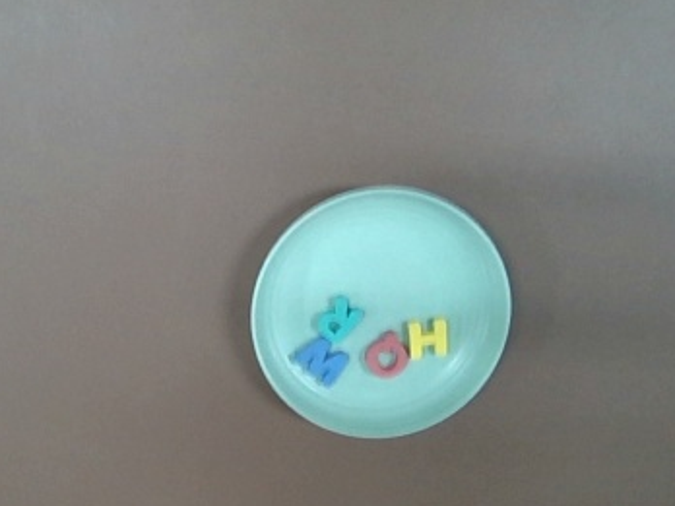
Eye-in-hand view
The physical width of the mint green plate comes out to 20.1 cm.
